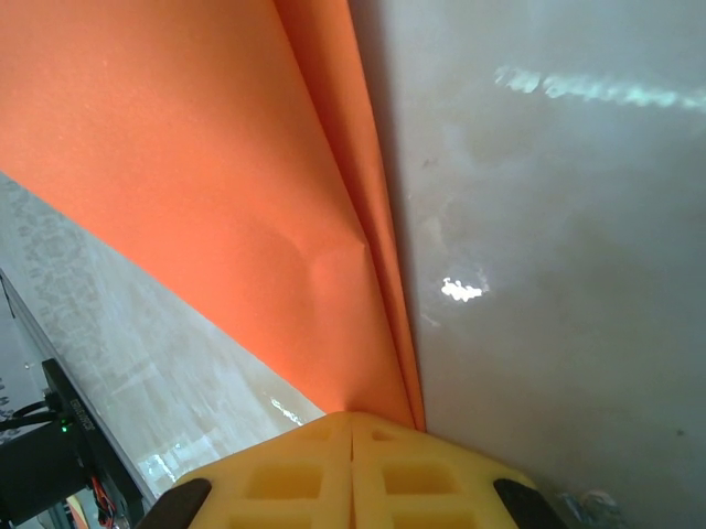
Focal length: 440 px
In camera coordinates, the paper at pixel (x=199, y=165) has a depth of 8 centimeters.
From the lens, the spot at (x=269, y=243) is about 8 centimeters away.
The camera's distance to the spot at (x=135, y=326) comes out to 19 centimeters.
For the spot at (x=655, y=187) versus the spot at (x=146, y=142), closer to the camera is the spot at (x=655, y=187).
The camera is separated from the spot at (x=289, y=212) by 8 centimeters.
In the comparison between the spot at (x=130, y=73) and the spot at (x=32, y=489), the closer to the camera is the spot at (x=130, y=73).
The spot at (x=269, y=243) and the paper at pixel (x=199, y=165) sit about 2 centimeters from each other.
